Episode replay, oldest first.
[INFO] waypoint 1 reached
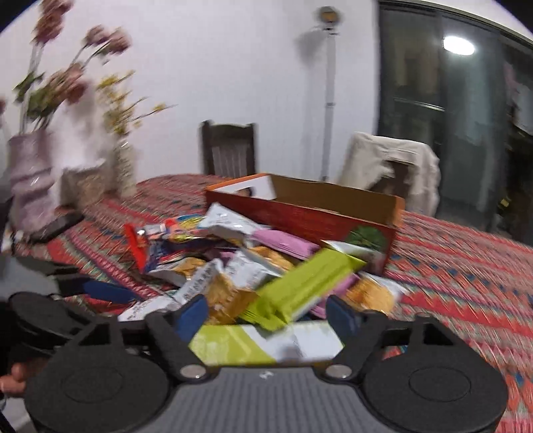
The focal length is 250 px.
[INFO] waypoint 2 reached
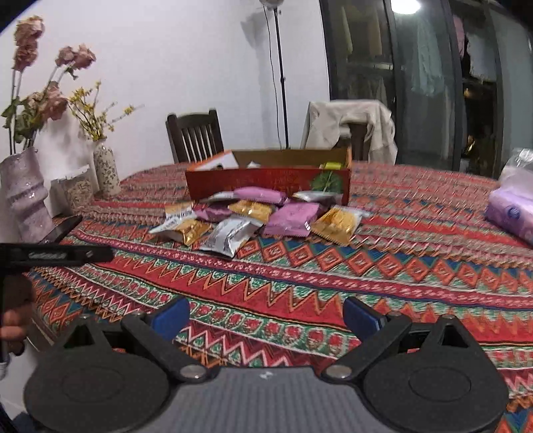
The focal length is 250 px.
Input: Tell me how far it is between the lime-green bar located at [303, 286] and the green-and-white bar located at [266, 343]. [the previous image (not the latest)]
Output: 7.0 cm
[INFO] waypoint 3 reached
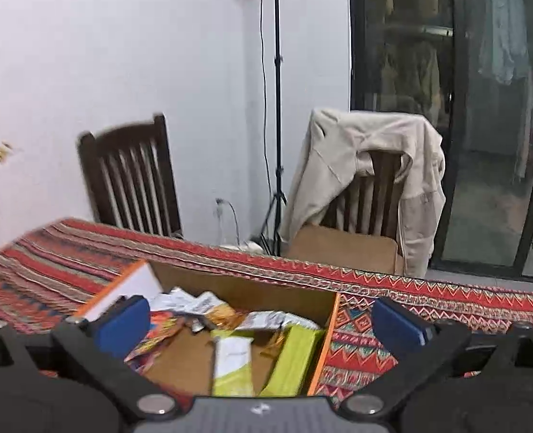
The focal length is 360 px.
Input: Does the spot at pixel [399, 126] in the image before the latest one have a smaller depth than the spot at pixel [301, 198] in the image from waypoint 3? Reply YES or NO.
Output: NO
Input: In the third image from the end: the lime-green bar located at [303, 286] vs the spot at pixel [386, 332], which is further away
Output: The lime-green bar located at [303, 286]
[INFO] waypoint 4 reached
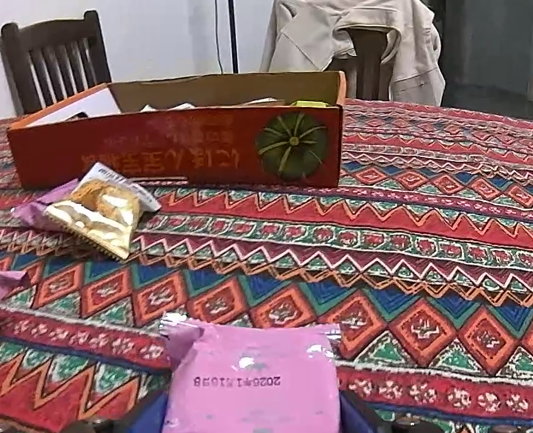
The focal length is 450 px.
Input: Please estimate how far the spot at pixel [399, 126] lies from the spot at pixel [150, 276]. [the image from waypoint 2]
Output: 217.7 cm
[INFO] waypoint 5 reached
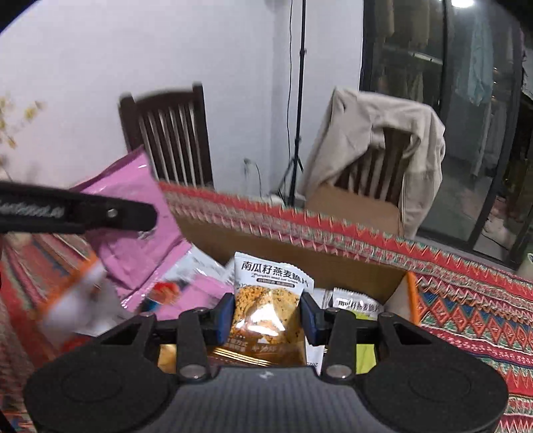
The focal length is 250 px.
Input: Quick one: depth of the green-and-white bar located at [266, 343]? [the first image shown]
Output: 17.9 cm
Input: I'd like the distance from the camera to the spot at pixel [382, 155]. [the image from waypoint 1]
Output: 114.9 cm
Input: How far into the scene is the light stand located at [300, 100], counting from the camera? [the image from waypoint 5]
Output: 127.6 cm
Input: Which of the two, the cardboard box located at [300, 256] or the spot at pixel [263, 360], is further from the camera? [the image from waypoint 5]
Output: The cardboard box located at [300, 256]
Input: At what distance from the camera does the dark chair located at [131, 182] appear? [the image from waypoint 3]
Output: 114.7 cm
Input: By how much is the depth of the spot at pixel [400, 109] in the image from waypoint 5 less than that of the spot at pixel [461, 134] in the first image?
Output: 89.1 cm
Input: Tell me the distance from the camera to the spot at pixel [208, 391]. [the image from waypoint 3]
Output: 39.5 cm
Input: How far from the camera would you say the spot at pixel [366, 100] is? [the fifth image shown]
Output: 80.8 cm
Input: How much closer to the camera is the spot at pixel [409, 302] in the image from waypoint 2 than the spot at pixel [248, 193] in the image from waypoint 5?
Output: 145.6 cm
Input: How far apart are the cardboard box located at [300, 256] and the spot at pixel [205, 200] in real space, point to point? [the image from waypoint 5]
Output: 28.1 cm
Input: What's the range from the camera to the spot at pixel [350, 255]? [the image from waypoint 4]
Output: 27.5 cm
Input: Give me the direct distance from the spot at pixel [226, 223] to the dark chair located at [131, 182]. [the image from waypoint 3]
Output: 84.2 cm
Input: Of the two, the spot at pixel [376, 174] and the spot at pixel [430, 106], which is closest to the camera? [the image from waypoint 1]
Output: The spot at pixel [376, 174]
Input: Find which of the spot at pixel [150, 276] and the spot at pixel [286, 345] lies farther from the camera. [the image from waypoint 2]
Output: The spot at pixel [150, 276]
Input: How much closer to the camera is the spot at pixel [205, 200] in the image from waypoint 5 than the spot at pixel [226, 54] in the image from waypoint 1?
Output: 47.3 cm
